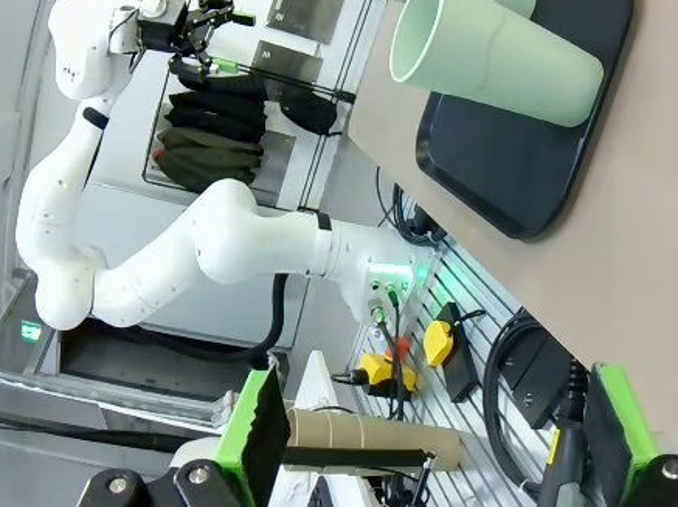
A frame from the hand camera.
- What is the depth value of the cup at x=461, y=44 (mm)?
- about 371 millimeters
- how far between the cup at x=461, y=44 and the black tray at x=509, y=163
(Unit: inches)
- about 7.7 inches
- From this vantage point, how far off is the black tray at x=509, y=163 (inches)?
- about 21.5 inches
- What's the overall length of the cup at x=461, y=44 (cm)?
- about 17.1 centimeters
